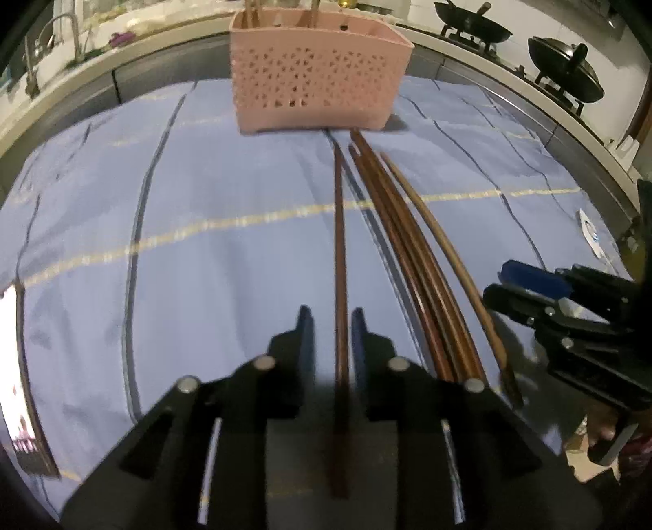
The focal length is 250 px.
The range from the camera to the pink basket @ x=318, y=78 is 0.174m.
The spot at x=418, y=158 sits 0.222m from the camera.
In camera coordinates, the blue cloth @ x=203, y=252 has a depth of 0.136m.
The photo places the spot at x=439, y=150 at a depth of 0.239m.
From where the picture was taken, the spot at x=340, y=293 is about 0.138m away.
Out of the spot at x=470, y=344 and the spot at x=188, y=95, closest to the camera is the spot at x=470, y=344.
